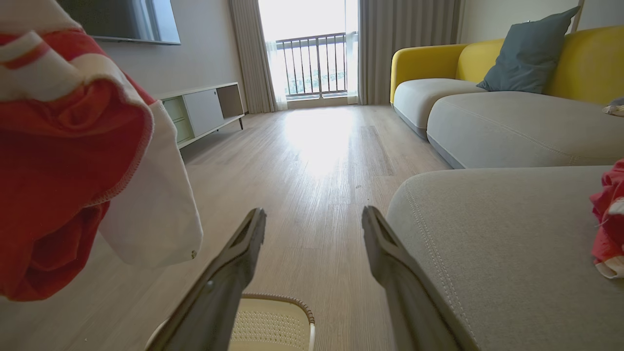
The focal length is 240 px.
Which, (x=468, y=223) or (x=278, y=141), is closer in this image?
(x=468, y=223)

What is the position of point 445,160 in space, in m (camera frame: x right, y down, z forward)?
(0.708, -0.077, 1.260)

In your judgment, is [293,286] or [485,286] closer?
[485,286]

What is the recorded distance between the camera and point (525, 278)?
0.822 ft

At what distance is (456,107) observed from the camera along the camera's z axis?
116.4cm

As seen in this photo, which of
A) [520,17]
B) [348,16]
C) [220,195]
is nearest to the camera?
[220,195]

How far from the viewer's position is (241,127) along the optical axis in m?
2.642

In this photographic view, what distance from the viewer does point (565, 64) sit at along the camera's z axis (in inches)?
41.13

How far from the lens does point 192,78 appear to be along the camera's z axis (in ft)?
7.596

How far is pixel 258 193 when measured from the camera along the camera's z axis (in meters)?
1.231

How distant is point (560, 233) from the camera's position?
0.943 feet

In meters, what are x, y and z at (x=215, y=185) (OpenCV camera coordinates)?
(-0.543, 0.062, 1.368)

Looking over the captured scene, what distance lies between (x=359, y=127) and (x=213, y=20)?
81.79 inches

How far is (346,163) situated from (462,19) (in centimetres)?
239.2

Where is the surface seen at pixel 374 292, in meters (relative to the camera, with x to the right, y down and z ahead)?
(0.174, 0.321, 0.658)

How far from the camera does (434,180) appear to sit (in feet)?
1.609

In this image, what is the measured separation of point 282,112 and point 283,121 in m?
0.609

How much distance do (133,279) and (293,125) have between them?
2016 mm

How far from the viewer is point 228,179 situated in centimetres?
144.2

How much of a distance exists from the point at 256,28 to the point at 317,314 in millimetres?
3329

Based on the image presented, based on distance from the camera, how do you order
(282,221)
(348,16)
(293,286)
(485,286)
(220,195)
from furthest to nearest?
(348,16) > (220,195) > (282,221) > (293,286) > (485,286)

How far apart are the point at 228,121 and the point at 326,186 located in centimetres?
142.4

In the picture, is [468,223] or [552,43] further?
[552,43]
